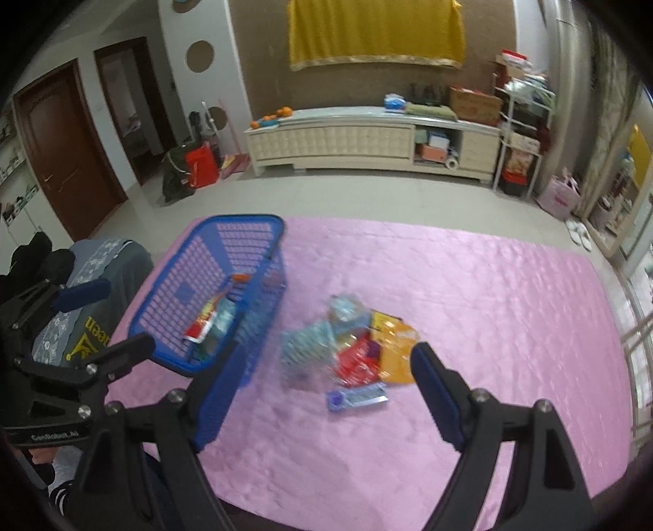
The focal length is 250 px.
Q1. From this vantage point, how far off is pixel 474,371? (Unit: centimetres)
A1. The depth is 30.0 cm.

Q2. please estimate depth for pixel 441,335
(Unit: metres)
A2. Roughly 0.346 m from the viewpoint.

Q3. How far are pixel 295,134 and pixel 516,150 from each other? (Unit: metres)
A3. approx 1.426 m

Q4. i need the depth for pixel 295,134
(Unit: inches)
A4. Maybe 55.7 in.

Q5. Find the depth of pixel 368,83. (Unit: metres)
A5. Depth: 1.326 m.

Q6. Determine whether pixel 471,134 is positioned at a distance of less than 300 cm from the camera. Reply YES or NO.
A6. YES

